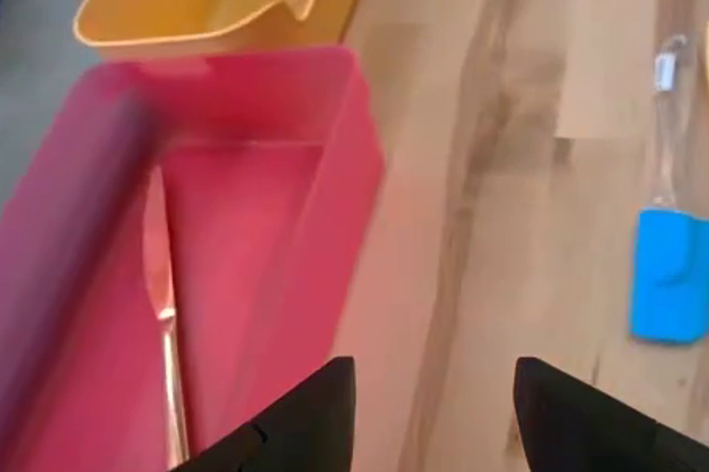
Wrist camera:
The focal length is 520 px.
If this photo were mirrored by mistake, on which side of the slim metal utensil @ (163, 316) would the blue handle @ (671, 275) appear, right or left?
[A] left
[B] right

[A] left

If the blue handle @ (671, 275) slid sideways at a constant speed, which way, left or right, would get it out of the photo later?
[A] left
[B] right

[A] left

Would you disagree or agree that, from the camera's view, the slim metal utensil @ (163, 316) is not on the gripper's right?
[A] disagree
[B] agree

[B] agree

